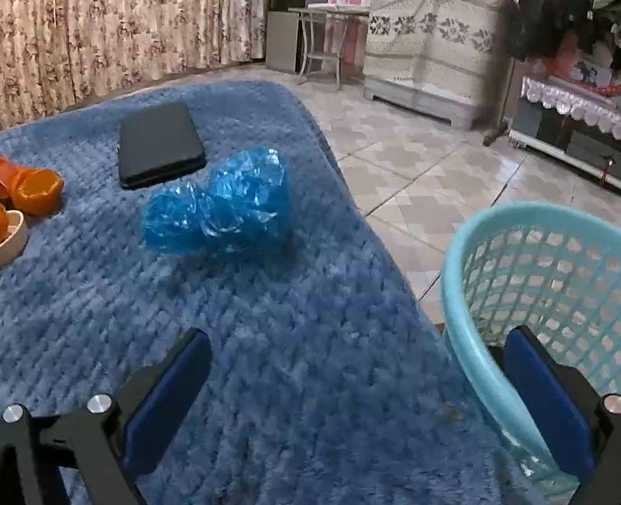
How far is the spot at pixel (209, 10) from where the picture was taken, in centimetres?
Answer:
223.5 cm
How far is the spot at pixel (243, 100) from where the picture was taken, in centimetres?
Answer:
40.9 cm
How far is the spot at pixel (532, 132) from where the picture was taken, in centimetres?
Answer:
158.0 cm
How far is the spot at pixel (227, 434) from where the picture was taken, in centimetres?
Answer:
13.8 cm
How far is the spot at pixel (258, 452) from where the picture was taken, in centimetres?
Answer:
13.2 cm
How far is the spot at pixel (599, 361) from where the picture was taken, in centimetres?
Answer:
26.9 cm
